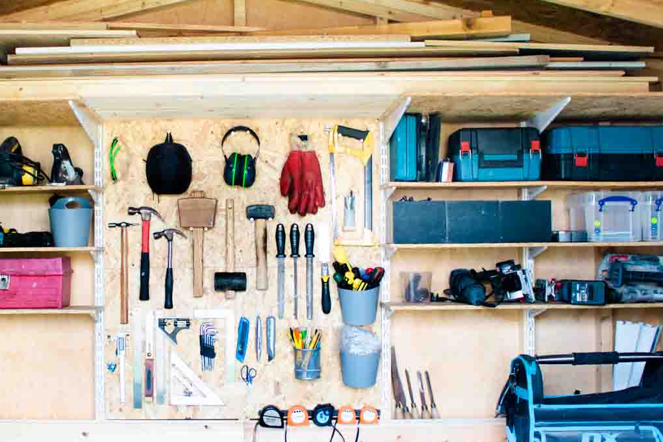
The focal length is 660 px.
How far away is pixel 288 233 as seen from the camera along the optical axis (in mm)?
3052

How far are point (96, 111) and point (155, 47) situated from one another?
0.40 m

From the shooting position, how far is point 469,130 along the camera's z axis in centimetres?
299

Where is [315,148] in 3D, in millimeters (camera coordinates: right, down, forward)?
(-79, -339, 3105)

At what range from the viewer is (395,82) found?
9.30 ft

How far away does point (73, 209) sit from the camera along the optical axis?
2.77m

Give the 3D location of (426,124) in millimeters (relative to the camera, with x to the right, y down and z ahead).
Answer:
(416, -430, 3042)

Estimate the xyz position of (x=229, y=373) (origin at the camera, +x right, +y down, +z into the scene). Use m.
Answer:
(-0.47, 0.70, 3.00)

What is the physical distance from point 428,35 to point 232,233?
1234mm

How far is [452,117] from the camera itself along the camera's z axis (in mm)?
3199

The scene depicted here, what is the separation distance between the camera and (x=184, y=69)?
2765 mm

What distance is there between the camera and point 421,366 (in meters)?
3.18

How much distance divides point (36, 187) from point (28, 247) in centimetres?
26

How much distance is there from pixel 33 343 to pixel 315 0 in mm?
2140

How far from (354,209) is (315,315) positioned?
52 cm

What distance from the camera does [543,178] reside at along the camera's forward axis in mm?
3100

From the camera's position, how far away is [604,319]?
3305 mm

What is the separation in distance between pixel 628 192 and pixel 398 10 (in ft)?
4.43
